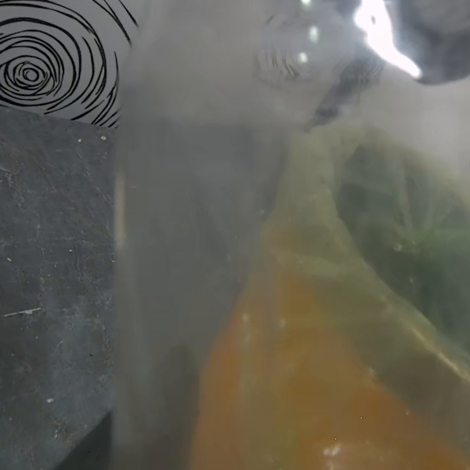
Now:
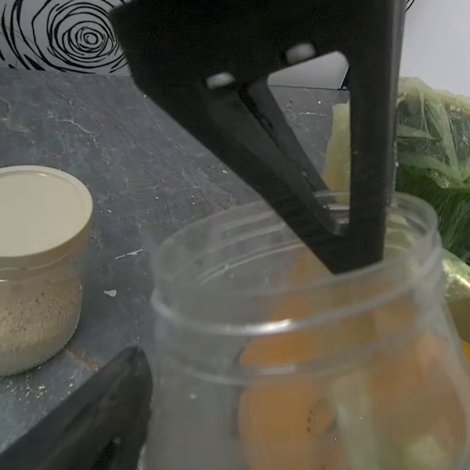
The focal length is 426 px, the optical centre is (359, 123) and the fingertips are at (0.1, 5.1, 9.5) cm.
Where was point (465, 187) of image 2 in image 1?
[417, 253]
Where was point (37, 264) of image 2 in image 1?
out of view
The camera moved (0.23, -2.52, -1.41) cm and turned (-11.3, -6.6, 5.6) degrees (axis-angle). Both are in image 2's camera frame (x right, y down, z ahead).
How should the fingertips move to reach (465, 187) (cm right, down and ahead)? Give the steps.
Same point in image 1: (417, 253)
Lens distortion: small, but non-square pixels can throw off triangulation
Estimated depth ≈ 33.7 cm
Right of the camera ≈ 8.4 cm
Down from the camera ≈ 4.7 cm
Offset = (right, down, depth) − fingertips = (8.4, 4.7, 33.7) − (0.1, 5.1, 9.5) = (8.3, -0.4, 24.2) cm
If I closed now, would that point be between the fingertips? no
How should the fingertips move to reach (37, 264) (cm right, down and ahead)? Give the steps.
Same point in image 1: out of view, so can't triangulate
Estimated depth ≈ 26.8 cm
Right of the camera ≈ -20.3 cm
Down from the camera ≈ 8.3 cm
Offset = (right, down, depth) − fingertips = (-20.3, 8.3, 26.8) − (0.1, 5.1, 9.5) = (-20.4, 3.2, 17.3) cm
If I closed now, would that point be between the fingertips? no
